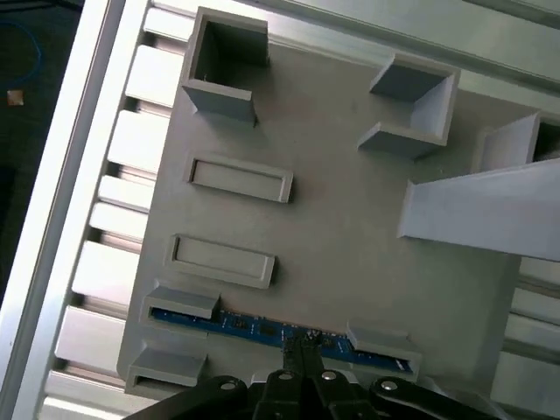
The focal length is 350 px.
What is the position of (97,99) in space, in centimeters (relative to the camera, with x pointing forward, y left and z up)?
(20.3, 10.7, 6.8)

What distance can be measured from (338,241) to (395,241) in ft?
0.108

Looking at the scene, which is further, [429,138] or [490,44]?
[490,44]

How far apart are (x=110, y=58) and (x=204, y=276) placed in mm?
138

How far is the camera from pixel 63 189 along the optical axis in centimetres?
20.1

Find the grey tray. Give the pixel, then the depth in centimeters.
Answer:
(351, 227), 19.8 centimeters

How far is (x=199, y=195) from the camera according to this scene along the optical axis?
0.642 feet

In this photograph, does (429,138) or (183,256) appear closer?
(429,138)

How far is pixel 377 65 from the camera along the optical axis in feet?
0.670

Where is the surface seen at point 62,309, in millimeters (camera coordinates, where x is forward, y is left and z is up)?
(201, 127, -55)

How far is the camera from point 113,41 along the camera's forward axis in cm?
20.3

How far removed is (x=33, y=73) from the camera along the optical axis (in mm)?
1011

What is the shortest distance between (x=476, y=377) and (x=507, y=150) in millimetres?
132

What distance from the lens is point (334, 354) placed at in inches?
6.96

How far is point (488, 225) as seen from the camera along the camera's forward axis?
0.122m

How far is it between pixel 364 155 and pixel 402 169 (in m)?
0.023

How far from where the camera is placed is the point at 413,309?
0.657 feet

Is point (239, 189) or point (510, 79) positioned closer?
point (239, 189)
